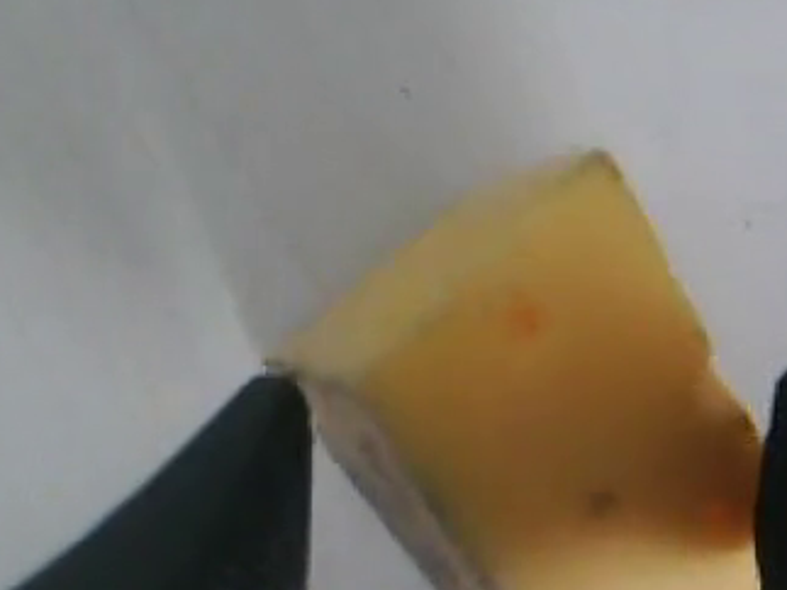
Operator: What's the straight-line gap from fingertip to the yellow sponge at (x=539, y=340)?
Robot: 0.014 metres.
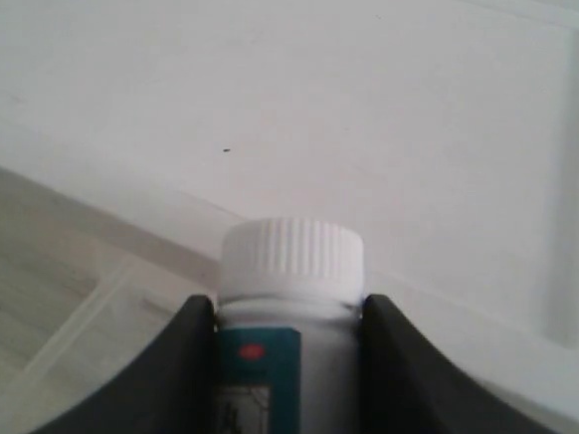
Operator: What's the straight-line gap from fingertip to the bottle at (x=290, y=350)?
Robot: 0.025 metres.
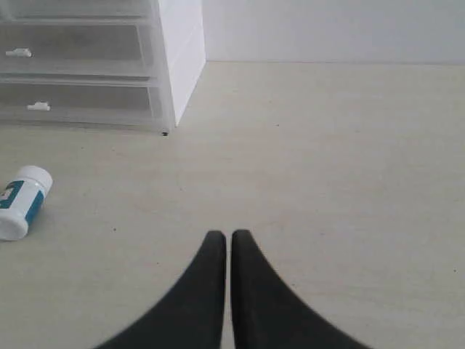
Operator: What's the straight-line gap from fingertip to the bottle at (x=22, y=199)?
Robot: 0.292 metres.
